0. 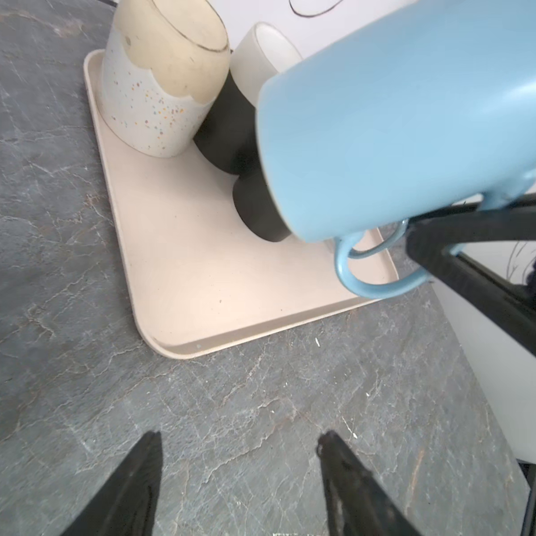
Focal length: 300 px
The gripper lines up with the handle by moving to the right.
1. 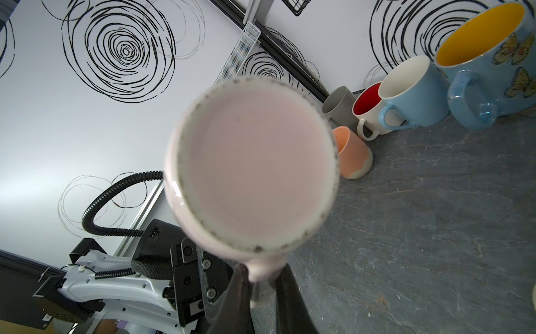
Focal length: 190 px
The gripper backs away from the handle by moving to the left.
